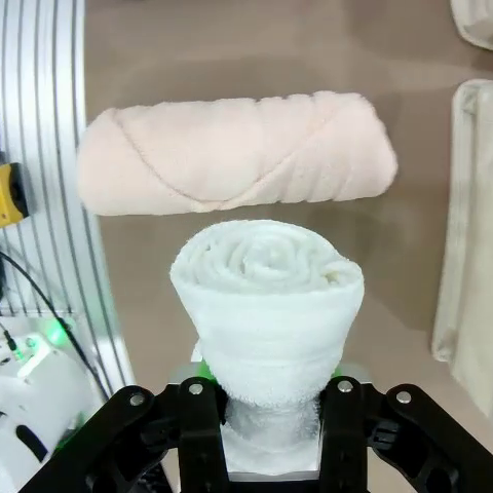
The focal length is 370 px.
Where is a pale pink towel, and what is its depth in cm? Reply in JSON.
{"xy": [166, 158], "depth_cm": 22.1}
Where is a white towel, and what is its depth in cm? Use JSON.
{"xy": [269, 293], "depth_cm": 9.7}
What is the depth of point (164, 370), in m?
0.354
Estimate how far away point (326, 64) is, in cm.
27.0
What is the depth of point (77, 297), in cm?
47.9
